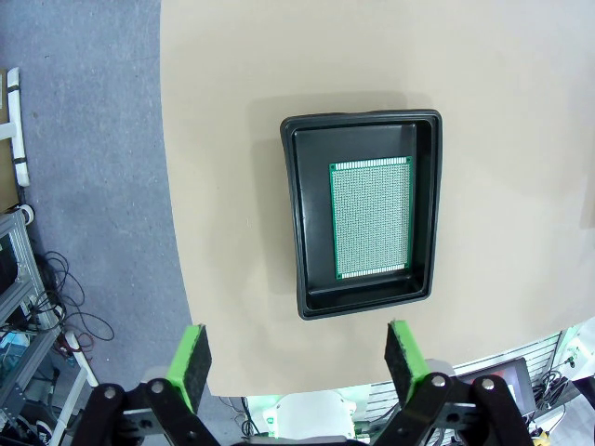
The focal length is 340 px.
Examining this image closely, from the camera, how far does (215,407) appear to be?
1549 mm

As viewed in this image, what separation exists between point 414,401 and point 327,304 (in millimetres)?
245

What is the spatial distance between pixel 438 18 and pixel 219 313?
37.1 cm

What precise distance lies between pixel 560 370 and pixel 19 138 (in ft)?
6.596

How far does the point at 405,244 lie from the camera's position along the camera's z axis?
33.5 centimetres

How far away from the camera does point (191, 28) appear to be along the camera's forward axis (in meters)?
0.237

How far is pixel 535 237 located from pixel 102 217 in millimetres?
1320

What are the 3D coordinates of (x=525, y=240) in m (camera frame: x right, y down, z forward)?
(0.291, 0.016, 0.358)

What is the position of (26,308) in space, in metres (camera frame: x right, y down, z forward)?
(-1.118, 0.333, 1.030)

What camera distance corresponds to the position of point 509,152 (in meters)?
0.311

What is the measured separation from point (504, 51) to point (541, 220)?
0.217 meters

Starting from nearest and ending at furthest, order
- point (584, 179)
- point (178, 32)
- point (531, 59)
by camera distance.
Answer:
point (178, 32)
point (531, 59)
point (584, 179)

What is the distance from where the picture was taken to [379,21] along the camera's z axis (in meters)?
0.251

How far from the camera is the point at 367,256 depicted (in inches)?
13.21

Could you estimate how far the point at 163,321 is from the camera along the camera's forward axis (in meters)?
1.356

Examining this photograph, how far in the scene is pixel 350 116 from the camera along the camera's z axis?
0.825 ft

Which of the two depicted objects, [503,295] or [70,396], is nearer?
[503,295]

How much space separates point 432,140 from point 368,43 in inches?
4.03

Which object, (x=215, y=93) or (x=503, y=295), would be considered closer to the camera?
(x=215, y=93)

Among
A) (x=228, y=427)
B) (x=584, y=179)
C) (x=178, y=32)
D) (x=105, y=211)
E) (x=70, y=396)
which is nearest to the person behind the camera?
(x=178, y=32)

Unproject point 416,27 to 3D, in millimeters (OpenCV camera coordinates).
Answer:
(109, -183, 255)

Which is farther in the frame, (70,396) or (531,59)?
(70,396)

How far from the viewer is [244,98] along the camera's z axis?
266 millimetres
